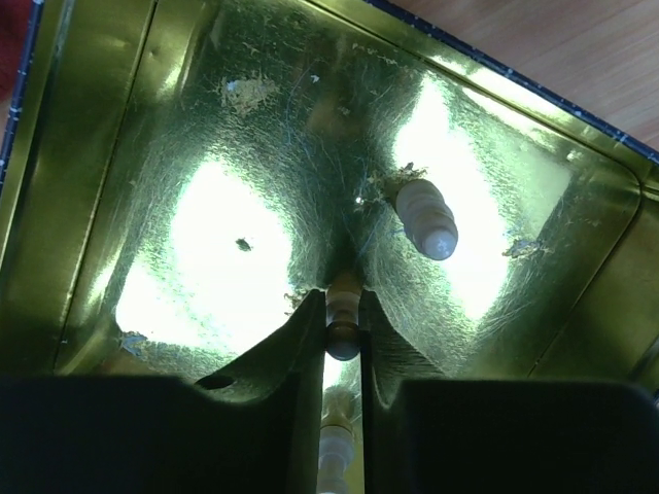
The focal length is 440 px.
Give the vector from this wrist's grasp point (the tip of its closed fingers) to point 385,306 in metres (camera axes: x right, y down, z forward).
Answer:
(0.015, 0.003, 0.013)

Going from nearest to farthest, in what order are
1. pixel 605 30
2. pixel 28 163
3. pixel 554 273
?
pixel 28 163
pixel 605 30
pixel 554 273

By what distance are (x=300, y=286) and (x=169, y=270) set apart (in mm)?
47

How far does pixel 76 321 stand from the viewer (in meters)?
0.171

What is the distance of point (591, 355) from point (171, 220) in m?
0.149

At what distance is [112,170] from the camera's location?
0.491 feet

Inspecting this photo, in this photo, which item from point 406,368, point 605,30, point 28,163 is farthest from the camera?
point 605,30

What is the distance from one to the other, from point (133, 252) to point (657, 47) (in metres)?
0.187

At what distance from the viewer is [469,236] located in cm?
15.2

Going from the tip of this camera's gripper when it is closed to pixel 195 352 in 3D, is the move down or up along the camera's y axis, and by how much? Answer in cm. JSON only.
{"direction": "down", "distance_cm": 2.2}

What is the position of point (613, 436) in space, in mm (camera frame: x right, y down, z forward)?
(20, 13, 29)

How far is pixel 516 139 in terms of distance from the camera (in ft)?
0.460

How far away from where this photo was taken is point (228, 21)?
0.438 ft

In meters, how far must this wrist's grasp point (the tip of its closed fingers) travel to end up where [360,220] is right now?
0.028

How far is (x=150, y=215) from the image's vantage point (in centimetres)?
15.6

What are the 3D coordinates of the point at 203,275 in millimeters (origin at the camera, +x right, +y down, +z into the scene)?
(-45, 10, 162)

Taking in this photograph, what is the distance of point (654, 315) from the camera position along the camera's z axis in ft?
0.399

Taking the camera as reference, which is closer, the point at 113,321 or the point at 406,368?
the point at 406,368

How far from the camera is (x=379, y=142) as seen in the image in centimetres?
14.3

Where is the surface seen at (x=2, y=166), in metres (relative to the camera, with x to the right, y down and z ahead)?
(-0.070, -0.017, 0.099)

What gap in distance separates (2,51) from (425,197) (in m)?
0.124

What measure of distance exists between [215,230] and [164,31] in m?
0.063

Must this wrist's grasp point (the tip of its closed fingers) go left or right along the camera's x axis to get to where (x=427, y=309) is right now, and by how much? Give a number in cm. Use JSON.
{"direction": "right", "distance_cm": 3.1}

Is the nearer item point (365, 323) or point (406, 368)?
point (406, 368)

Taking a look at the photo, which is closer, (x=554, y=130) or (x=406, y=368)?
(x=406, y=368)

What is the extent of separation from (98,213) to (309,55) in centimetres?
8.8

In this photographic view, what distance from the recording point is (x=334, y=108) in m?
0.140
